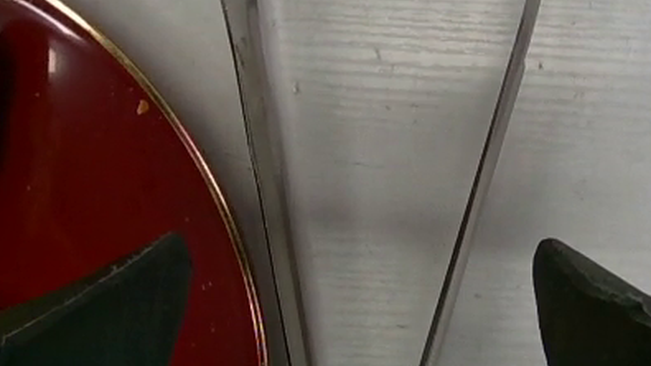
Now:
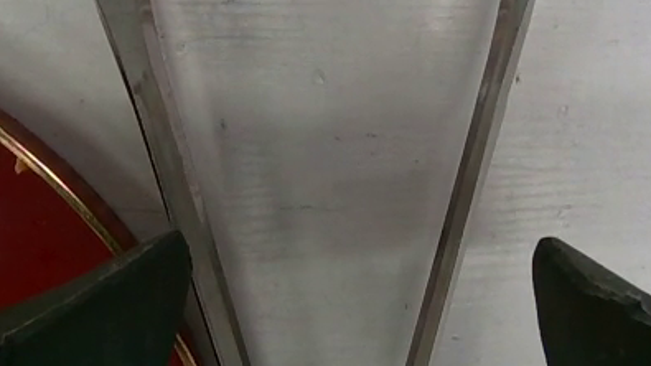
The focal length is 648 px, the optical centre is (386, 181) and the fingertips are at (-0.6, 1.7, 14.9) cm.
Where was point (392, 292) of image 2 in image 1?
[425, 247]
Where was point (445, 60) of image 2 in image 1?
[480, 46]
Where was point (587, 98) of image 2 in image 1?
[601, 85]
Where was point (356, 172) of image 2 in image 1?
[402, 136]
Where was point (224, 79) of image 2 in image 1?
[303, 53]
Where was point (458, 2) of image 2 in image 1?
[493, 0]
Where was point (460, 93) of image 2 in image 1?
[491, 74]
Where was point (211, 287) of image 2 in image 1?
[277, 222]
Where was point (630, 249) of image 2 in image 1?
[641, 228]
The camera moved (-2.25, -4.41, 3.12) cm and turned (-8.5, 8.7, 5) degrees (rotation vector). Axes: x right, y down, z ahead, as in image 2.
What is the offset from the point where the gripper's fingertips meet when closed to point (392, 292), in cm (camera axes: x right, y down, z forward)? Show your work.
Match in image 1: (425, 247)
Lens distortion: small
Corrected for the turn = (425, 247) rotated by (8.5, -8.7, -5) degrees = (328, 151)
Parallax in y = 151 - 292 = -141 px
Pixels from centre = 151 - 181 = -30 px
Depth = (focal length * move down - pixels from centre * move ahead) / parallax = (648 * (-4.41) - (-30) * 3.12) / (-141) = (-2857.68 - (-93.6)) / (-141) = -2764.08 / (-141) = 19.6 cm
Right of the camera = (x - centre x) * depth / focal length = (392 - 386) * 19.6 / 648 = 0.2 cm
Down from the camera = (y - centre y) * depth / focal length = (292 - 181) * 19.6 / 648 = 3.4 cm
From the fingertips = (right, down, depth) - fingertips = (0.2, 3.4, 19.6) - (-0.6, 1.7, 14.9) = (0.8, 1.7, 4.7) cm
Is that point where the fingertips would close? no
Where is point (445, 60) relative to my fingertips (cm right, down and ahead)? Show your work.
Match in image 1: (480, 46)
Lens distortion: small
Corrected for the turn = (480, 46) rotated by (8.5, -8.7, -5) degrees = (366, -60)
Parallax in y = -60 - 60 = -120 px
Pixels from centre = -60 - 181 = -241 px
Depth = (focal length * move down - pixels from centre * move ahead) / parallax = (648 * (-4.41) - (-241) * 3.12) / (-120) = (-2857.68 - (-751.92)) / (-120) = -2105.76 / (-120) = 17.5 cm
Right of the camera = (x - centre x) * depth / focal length = (445 - 386) * 17.5 / 648 = 1.6 cm
Down from the camera = (y - centre y) * depth / focal length = (60 - 181) * 17.5 / 648 = -3.3 cm
From the fingertips = (right, down, depth) - fingertips = (1.6, -3.3, 17.5) - (-0.6, 1.7, 14.9) = (2.2, -5.0, 2.6) cm
Is that point where the fingertips would close? no
